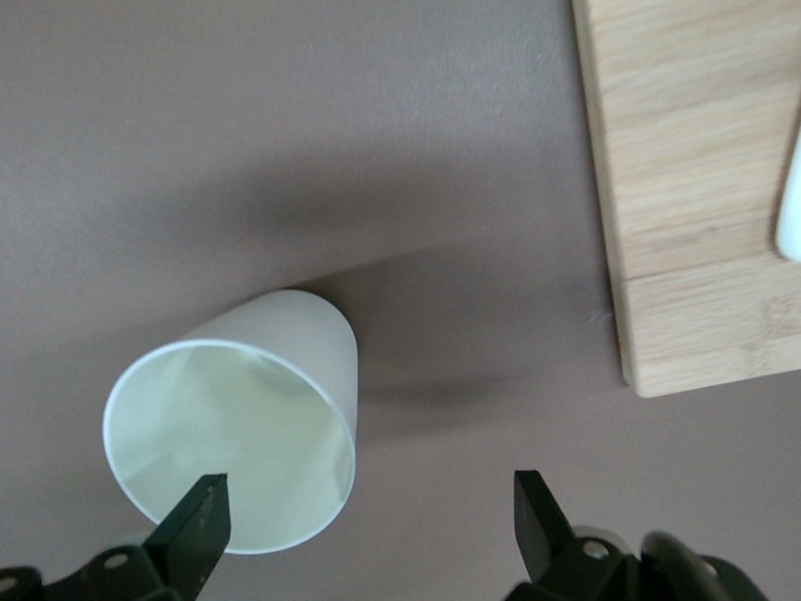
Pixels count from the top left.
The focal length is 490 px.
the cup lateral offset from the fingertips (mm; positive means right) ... -56
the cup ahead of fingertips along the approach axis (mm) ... 45
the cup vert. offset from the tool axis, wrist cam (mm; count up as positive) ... 13
